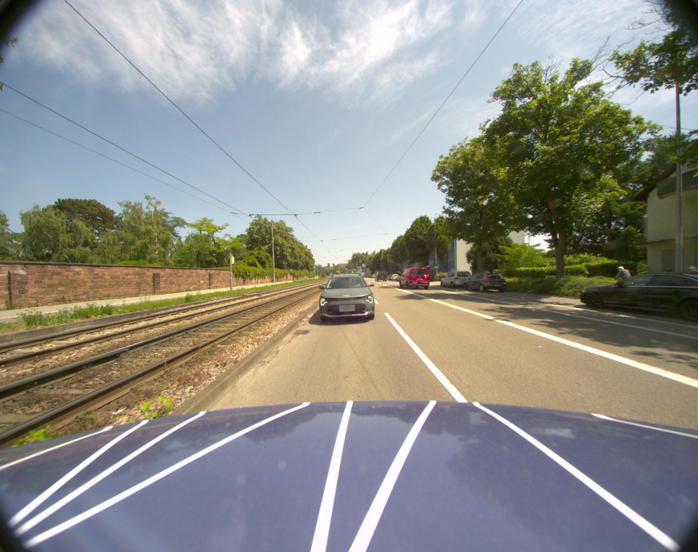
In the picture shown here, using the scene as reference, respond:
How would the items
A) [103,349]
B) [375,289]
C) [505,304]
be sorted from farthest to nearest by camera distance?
[375,289], [505,304], [103,349]

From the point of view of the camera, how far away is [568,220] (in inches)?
552

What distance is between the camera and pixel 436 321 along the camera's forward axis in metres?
8.03

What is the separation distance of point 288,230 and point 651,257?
7004 centimetres

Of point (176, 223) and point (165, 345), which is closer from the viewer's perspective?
point (165, 345)

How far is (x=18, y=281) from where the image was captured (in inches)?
414

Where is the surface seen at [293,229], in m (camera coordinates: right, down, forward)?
(-17.32, -14.90, 74.48)

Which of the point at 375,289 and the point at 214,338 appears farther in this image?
the point at 375,289

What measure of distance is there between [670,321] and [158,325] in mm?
17399

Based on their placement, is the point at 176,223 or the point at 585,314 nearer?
the point at 585,314

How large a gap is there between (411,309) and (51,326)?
12112mm

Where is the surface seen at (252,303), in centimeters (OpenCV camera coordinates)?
(-599, 154, 1503)

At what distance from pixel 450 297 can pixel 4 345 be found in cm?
1762

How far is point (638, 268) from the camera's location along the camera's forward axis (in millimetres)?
21303

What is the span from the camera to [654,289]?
810 centimetres

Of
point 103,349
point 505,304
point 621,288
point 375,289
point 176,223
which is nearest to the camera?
point 103,349

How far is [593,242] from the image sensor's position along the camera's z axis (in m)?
32.6

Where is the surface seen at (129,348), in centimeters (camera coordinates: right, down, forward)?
(-533, 169, 593)

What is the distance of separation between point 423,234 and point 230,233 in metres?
40.0

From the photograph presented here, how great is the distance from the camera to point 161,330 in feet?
26.1

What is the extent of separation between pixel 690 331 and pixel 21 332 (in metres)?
18.2

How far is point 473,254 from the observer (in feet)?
102

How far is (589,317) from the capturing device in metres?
8.89
